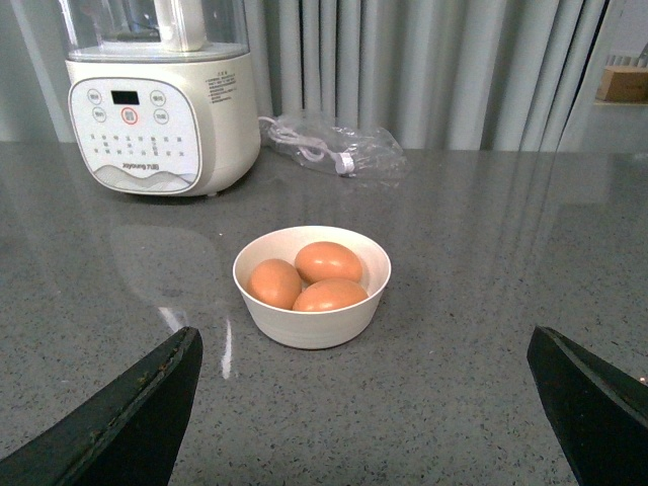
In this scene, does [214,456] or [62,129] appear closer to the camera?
[214,456]

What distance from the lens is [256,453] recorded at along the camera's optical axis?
0.739 ft

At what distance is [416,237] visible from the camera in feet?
1.448

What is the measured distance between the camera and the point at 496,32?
618mm

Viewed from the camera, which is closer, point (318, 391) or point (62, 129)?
point (318, 391)

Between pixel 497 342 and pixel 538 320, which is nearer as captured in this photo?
pixel 497 342

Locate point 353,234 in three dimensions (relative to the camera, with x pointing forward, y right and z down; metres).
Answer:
(0.347, 0.025, -0.012)

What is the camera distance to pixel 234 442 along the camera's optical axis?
23.1 cm

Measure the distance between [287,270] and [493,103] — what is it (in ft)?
1.873

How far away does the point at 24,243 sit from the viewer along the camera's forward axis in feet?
1.410

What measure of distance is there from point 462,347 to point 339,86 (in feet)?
1.695

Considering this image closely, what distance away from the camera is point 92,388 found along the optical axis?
263mm

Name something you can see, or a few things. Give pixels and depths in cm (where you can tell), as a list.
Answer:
- cable (345, 163)
- appliance (163, 106): 43.2 cm
- topmost egg (326, 261): 32.7 cm
- round white bowl (312, 329): 27.2 cm

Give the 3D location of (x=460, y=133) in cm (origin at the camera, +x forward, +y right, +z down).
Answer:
(71.4, 24.0, -20.5)

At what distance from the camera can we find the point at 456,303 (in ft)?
1.117

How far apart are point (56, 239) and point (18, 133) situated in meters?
0.476

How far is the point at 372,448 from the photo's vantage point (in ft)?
0.746

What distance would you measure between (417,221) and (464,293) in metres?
0.143
